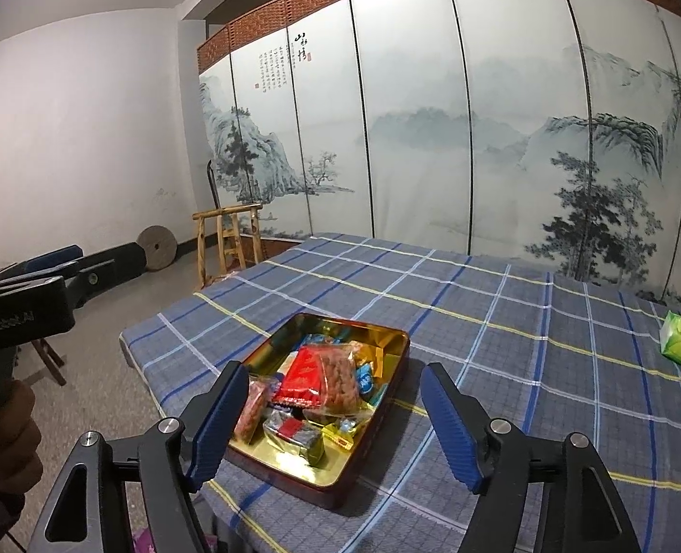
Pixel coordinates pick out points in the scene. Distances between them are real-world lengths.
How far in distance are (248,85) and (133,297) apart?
203.2cm

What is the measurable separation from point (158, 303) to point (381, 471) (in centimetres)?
238.6

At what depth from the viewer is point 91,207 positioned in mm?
2130

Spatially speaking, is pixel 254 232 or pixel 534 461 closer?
pixel 534 461

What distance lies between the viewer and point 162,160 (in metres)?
2.633

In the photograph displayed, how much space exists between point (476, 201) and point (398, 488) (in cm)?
115.9

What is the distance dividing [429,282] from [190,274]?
101.08 inches

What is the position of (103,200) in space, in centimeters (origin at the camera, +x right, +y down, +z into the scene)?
(-237.2, -79.6, 221.8)

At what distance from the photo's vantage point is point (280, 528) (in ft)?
0.643

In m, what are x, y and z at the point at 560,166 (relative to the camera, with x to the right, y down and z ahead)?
(0.823, -0.420, 0.831)

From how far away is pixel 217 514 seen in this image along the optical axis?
22.0cm

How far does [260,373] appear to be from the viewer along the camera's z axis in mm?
377

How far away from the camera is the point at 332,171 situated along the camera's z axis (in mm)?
1558

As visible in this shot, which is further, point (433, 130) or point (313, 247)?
point (433, 130)

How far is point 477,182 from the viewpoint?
109.5 centimetres

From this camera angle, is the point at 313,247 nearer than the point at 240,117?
Yes

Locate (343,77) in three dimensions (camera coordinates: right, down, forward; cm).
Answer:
(1.9, -99.8, 125.2)

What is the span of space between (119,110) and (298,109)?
219.4 cm

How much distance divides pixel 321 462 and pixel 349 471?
57 mm

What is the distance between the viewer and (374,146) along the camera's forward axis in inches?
51.98

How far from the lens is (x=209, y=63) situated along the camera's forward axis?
1.713 m

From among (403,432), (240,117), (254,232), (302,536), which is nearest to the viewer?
(302,536)

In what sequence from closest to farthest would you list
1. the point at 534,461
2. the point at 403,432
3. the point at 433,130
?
1. the point at 534,461
2. the point at 403,432
3. the point at 433,130
